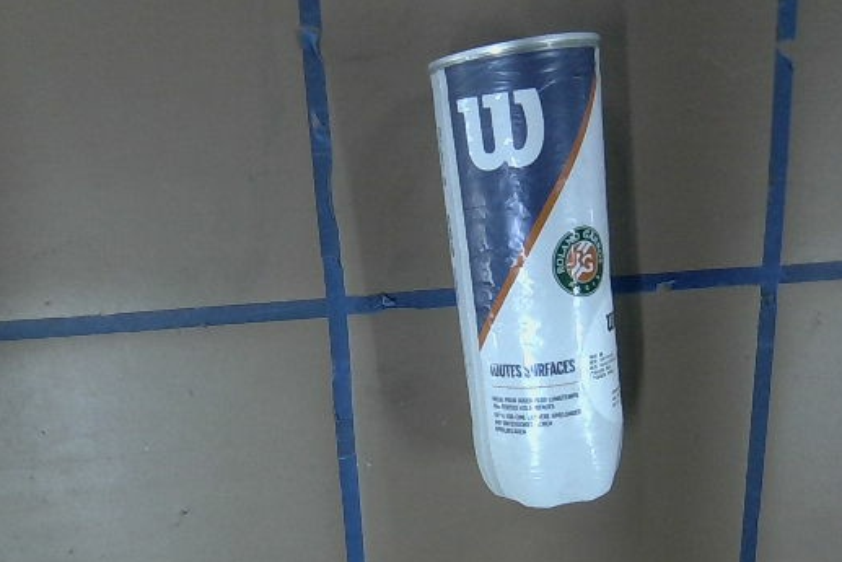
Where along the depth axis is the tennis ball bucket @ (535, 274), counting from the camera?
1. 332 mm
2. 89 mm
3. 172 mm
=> 1
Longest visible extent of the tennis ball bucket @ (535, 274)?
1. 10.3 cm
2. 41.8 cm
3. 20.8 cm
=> 3
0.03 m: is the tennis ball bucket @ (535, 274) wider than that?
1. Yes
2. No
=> 1
